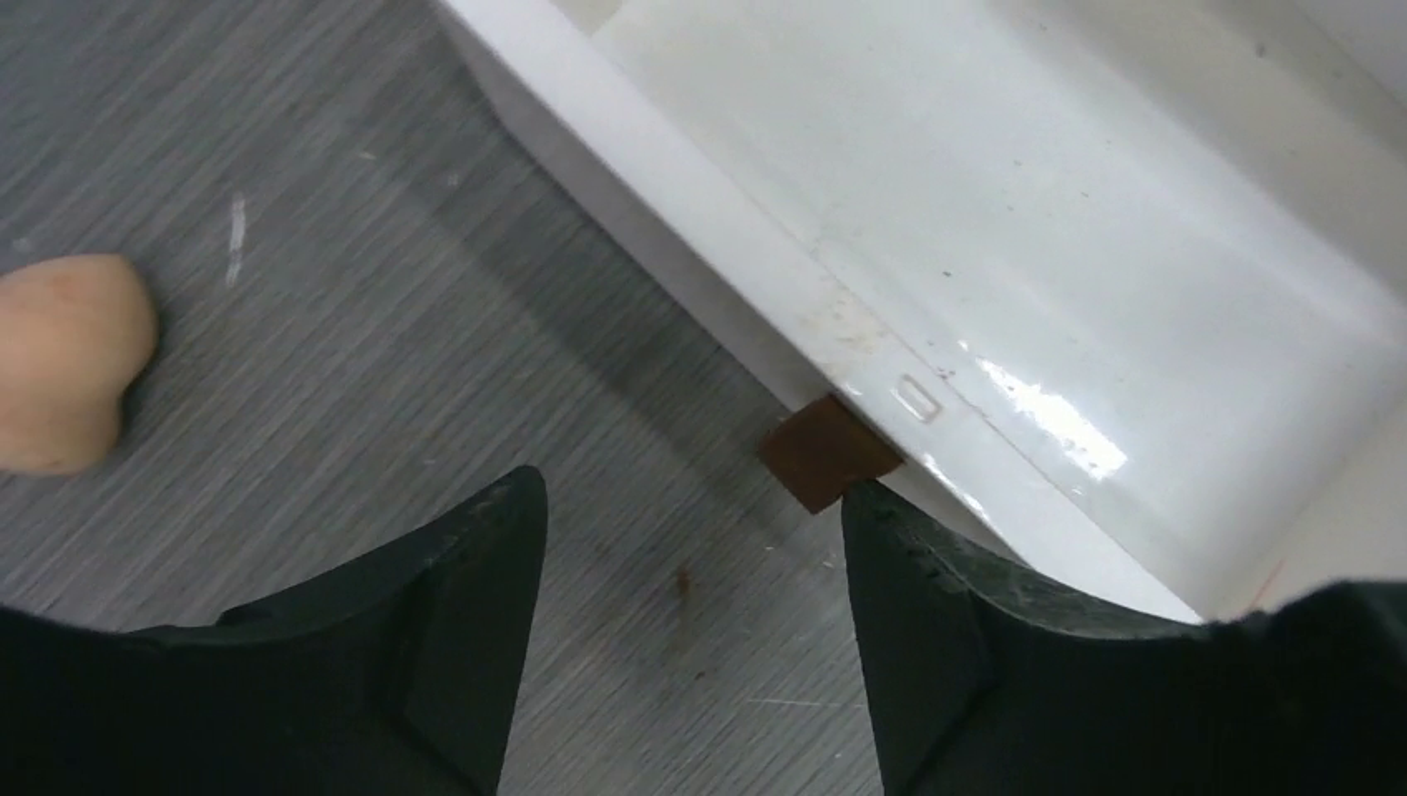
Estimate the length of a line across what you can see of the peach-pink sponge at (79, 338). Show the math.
Physical size ≈ 5.2 cm
Opposite edges: (79, 256), (79, 471)
Size in pixels = 471 - 256 = 215 px
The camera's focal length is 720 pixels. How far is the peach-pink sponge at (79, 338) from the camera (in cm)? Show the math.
Depth = focal length × physical size / size in pixels = 720 × 5.2 / 215 = 17.4 cm
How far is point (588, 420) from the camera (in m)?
0.195
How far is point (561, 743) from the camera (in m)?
0.193
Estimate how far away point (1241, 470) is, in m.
0.201
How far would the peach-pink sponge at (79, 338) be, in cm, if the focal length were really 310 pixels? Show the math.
Depth = focal length × physical size / size in pixels = 310 × 5.2 / 215 = 7.5 cm
